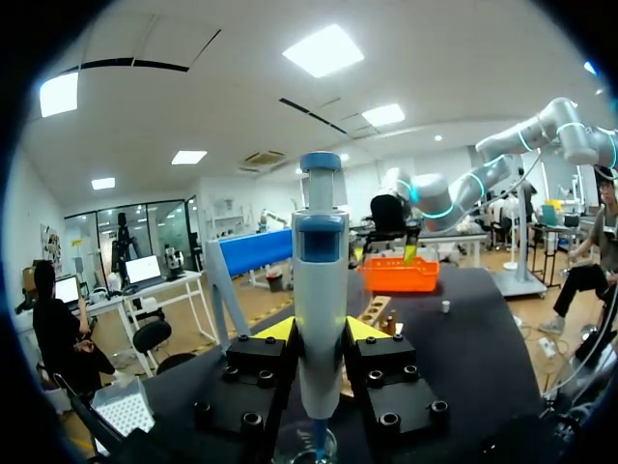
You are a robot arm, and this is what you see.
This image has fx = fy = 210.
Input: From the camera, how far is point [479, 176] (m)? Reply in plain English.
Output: The scene depth at point [479, 176] is 0.51 meters.
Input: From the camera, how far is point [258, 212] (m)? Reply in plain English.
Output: The scene depth at point [258, 212] is 5.46 meters.
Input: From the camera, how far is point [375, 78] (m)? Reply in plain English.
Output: The scene depth at point [375, 78] is 1.78 meters.
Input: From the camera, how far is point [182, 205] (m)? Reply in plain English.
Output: The scene depth at point [182, 205] is 4.97 meters.
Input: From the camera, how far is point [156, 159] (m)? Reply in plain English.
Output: The scene depth at point [156, 159] is 2.57 meters.
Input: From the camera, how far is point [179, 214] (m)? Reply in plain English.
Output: The scene depth at point [179, 214] is 4.89 meters.
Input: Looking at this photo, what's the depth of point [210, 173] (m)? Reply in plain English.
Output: From the lens, point [210, 173] is about 4.26 meters away.
